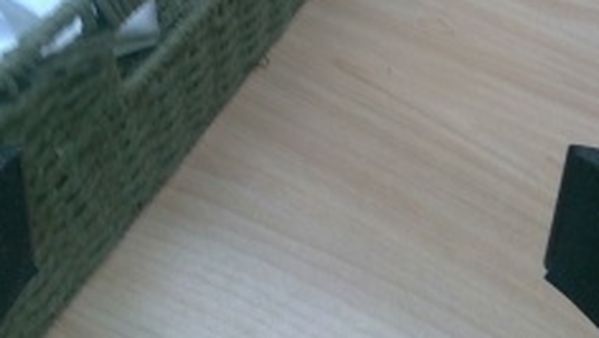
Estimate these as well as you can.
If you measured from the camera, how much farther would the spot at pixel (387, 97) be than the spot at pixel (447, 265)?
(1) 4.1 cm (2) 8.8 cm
1
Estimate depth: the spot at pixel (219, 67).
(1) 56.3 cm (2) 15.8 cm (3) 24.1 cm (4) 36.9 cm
3
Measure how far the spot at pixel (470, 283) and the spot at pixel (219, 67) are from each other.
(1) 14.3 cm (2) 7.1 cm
1
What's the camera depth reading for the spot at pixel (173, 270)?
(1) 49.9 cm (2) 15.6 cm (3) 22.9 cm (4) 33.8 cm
3
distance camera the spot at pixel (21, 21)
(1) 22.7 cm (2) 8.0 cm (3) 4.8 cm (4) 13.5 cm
1
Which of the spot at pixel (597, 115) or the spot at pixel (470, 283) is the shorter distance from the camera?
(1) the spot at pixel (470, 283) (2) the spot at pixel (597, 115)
1
